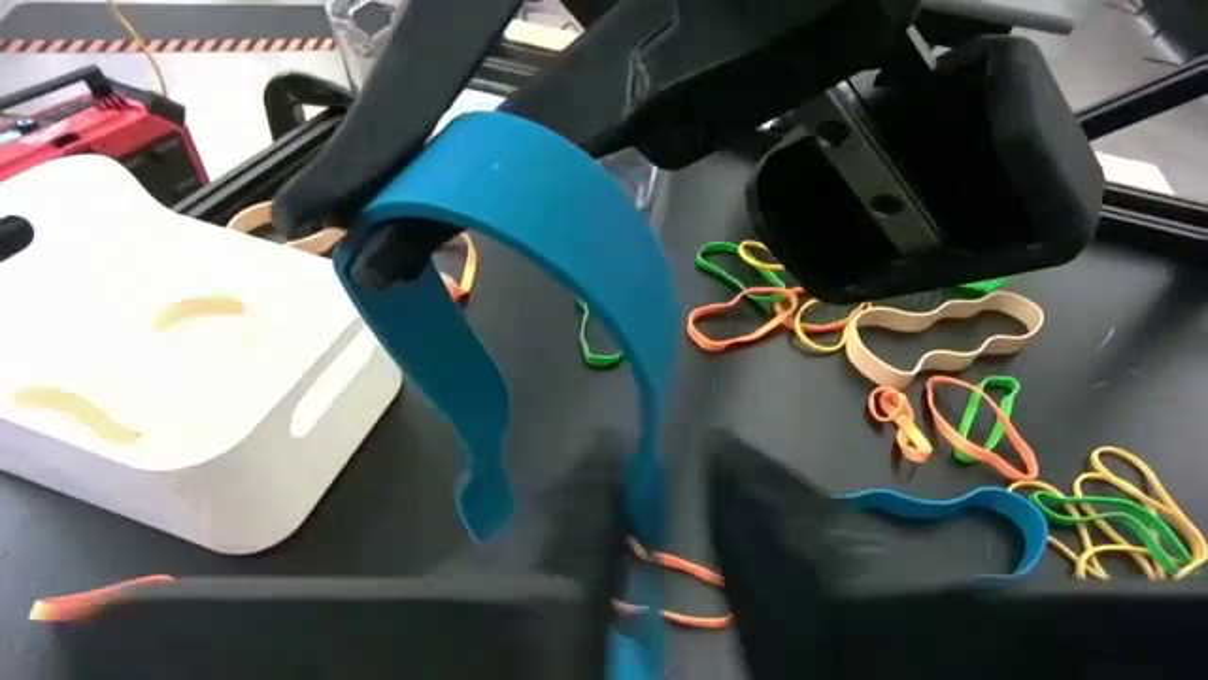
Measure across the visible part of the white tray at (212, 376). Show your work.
Physical size ≈ 13.9 cm
Edges: (97, 505), (225, 231)
Size in the image = √((225 - 97)² + (505 - 231)²) = 302 px
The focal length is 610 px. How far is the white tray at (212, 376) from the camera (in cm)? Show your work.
Depth = focal length · physical size / size in the image = 610 · 13.9 / 302 = 28.1 cm
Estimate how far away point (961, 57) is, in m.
0.11
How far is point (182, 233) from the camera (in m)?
0.32
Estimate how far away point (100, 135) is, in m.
1.28
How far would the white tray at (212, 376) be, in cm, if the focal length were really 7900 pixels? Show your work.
Depth = focal length · physical size / size in the image = 7900 · 13.9 / 302 = 363.6 cm
